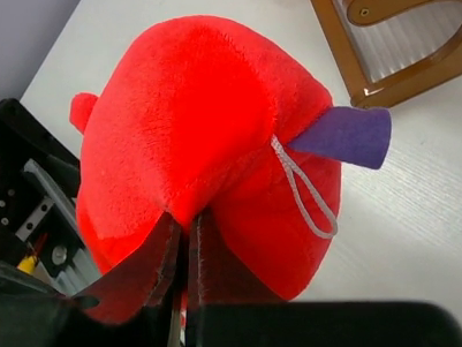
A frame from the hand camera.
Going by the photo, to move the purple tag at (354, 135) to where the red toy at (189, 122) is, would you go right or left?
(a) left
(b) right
(a)
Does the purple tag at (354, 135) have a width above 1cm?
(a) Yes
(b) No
(a)
